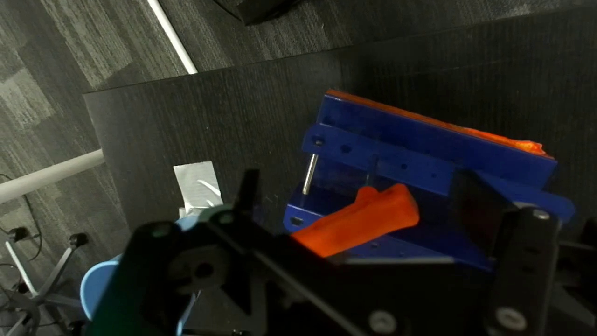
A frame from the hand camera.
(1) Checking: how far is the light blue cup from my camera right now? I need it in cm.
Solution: 28.4 cm
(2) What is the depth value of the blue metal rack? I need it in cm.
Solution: 25.4 cm
